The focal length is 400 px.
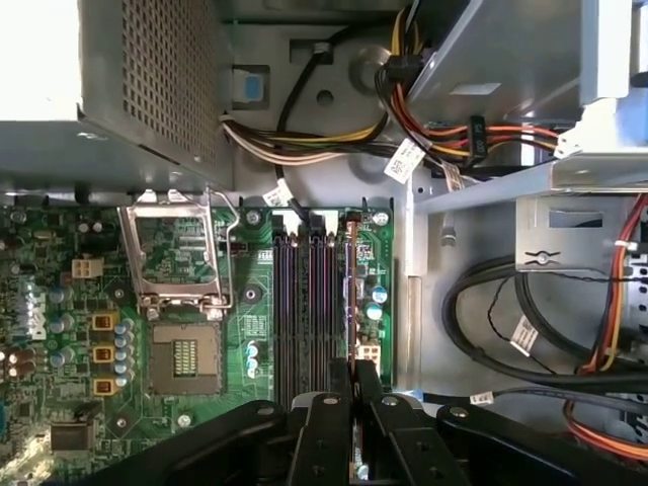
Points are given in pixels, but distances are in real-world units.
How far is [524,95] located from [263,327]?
175 millimetres

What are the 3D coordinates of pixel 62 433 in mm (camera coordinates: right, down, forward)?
(-150, 106, 225)

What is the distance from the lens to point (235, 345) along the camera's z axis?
0.747ft

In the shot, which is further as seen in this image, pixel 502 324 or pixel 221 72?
pixel 502 324

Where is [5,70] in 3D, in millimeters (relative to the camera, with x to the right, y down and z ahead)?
(-66, -37, 82)

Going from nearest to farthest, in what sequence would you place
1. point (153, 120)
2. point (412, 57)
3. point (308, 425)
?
point (308, 425) → point (153, 120) → point (412, 57)

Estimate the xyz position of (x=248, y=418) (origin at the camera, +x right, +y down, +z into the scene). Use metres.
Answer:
(-0.020, 0.044, 0.102)

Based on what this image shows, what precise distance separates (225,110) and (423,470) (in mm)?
193

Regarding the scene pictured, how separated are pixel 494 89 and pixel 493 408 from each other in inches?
7.32

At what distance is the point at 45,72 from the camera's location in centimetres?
8.2

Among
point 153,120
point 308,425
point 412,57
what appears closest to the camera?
point 308,425

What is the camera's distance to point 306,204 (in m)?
0.23

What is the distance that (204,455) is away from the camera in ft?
0.28

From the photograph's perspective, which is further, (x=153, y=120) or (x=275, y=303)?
(x=275, y=303)

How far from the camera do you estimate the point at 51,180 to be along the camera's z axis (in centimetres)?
18.5

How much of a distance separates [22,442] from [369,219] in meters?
0.24

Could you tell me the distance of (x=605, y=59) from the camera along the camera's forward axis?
3.06 inches

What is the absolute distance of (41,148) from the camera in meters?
0.11

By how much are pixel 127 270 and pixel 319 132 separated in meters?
0.14

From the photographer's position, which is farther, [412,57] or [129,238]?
[129,238]

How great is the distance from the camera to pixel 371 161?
23.6cm

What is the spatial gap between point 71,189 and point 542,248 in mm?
250

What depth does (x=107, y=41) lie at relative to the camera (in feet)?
0.30
